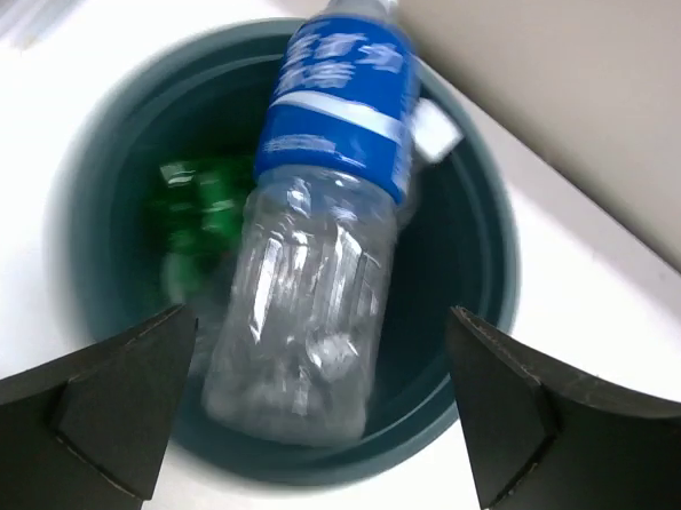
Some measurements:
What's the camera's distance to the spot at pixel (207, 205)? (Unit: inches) 10.0 in.
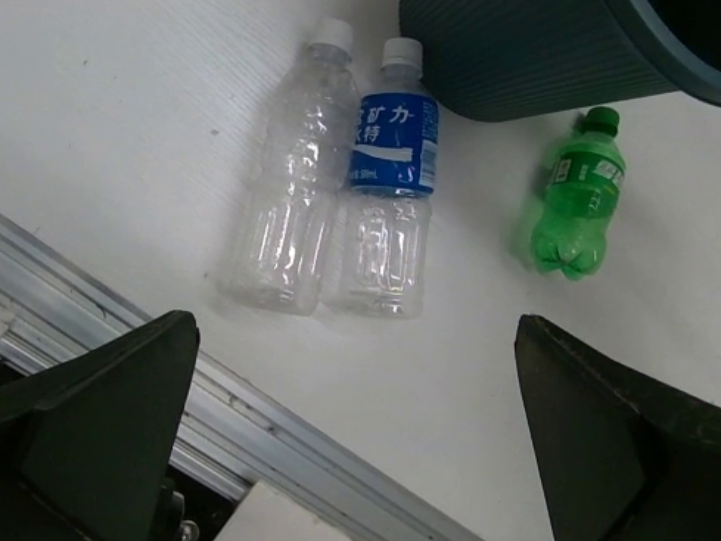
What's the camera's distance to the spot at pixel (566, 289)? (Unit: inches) 21.2 in.
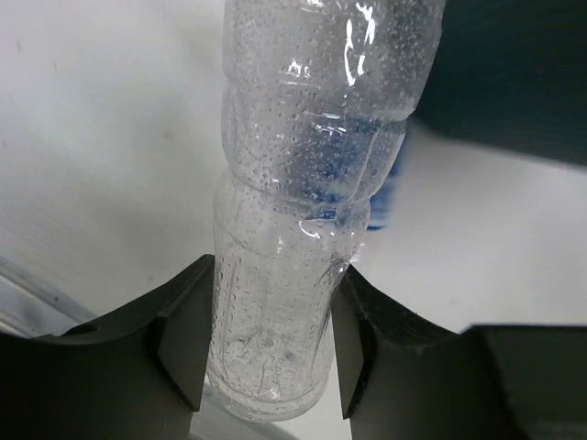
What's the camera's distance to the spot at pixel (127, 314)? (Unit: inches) 3.4 in.
